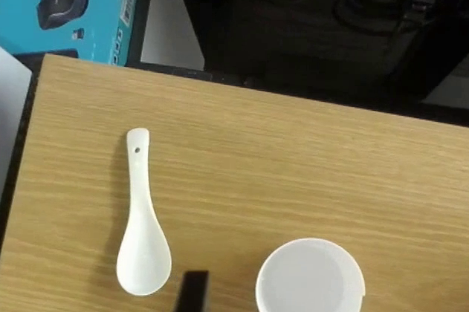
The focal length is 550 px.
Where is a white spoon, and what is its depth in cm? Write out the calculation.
Pixel: (143, 257)
Opposite edges: (144, 128), (144, 296)
Size in pixels = 296 - 128 = 168 px
Physical size ≈ 13.5 cm
Depth = focal length * physical size / size in pixels = 550 * 13.5 / 168 = 44.2 cm
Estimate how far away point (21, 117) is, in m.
0.577
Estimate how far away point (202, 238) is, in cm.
44.5
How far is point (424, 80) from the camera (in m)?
1.081
